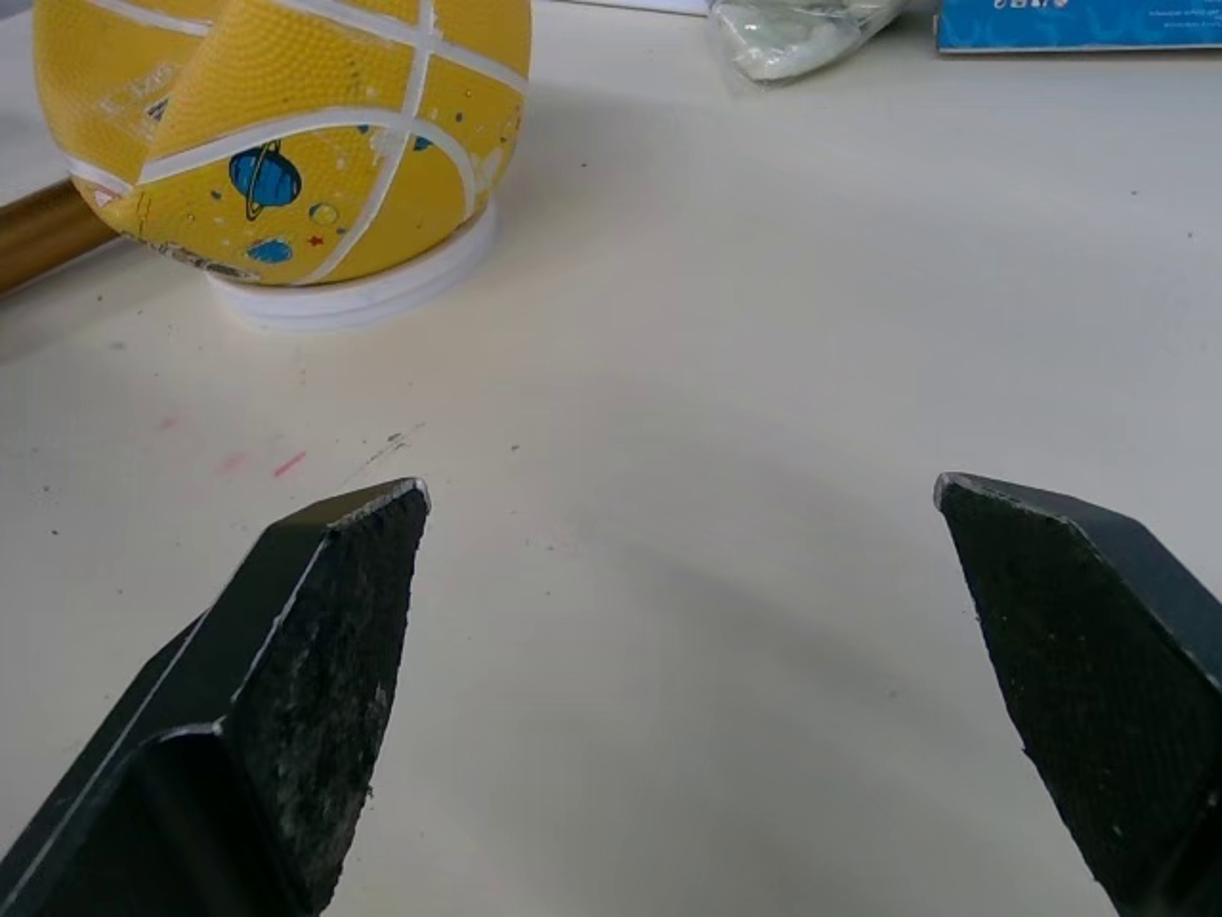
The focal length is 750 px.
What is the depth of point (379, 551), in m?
0.084
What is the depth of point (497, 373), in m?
0.233
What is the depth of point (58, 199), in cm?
30.0
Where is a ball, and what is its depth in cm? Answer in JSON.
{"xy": [273, 142], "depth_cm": 19.7}
